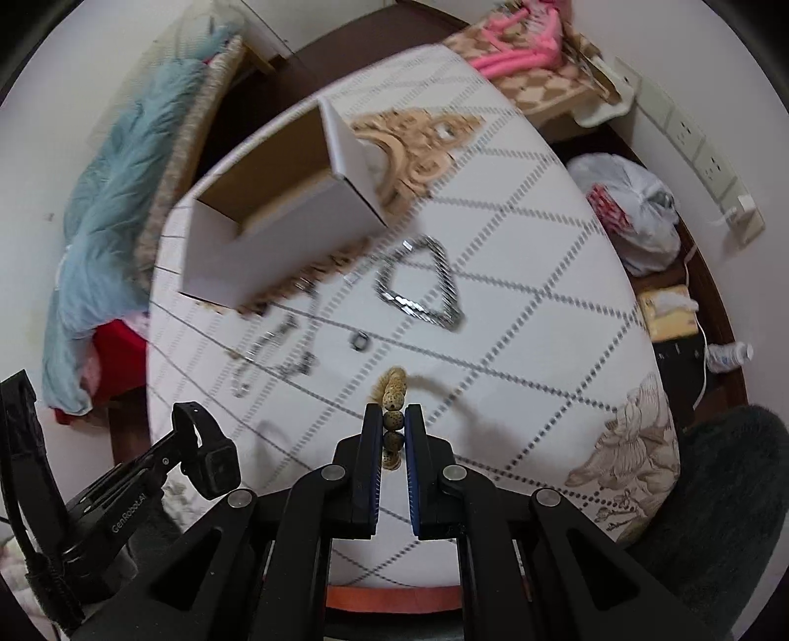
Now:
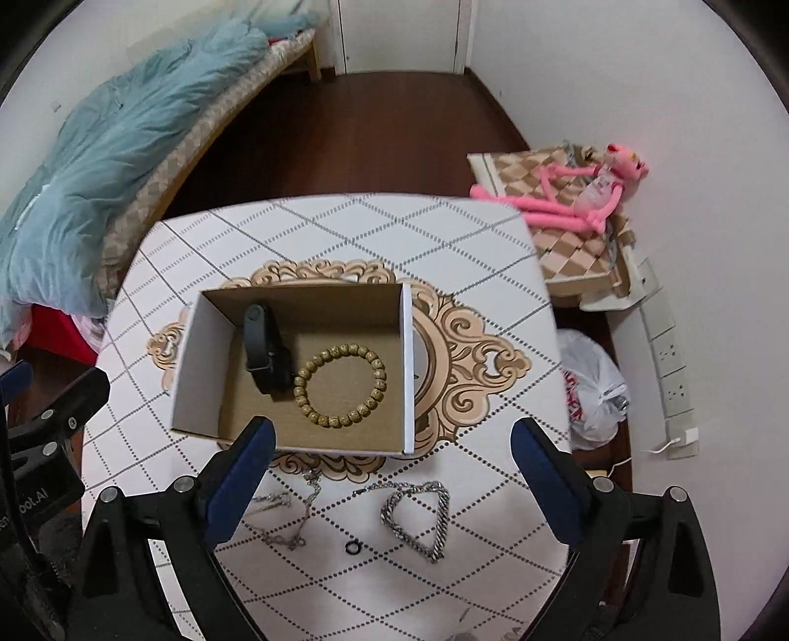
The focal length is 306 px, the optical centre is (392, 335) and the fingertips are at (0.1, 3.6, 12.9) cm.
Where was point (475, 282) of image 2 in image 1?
[412, 96]
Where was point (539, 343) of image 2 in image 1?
[484, 104]
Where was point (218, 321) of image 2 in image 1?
[217, 218]
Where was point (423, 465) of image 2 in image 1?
[406, 229]
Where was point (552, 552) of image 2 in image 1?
[605, 285]
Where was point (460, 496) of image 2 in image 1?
[454, 243]
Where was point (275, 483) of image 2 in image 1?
[280, 313]
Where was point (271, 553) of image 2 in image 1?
[290, 389]
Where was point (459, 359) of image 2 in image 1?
[412, 141]
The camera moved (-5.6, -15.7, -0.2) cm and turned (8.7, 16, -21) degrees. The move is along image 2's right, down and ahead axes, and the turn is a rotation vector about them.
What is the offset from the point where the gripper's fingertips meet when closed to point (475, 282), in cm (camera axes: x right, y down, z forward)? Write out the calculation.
Same point in image 1: (412, 96)
Lens distortion: too large to triangulate
Estimated depth: about 30.3 cm
Right of the camera: about 8.5 cm
Down from the camera: about -5.5 cm
From the fingertips = (right, down, depth) - fingertips = (8.5, -5.5, 30.3) - (0.1, 3.6, 12.9) = (8.4, -9.1, 17.4) cm
Would closing now pinch that exact spot? no
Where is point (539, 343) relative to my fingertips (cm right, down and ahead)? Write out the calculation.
Same point in image 1: (484, 104)
Lens distortion: too large to triangulate
Estimated depth: about 27.5 cm
Right of the camera: about 14.4 cm
Down from the camera: about 0.7 cm
From the fingertips = (right, down, depth) - fingertips = (14.4, 0.7, 27.5) - (0.1, 3.6, 12.9) = (14.3, -2.9, 14.6) cm
Would closing now pinch that exact spot? no
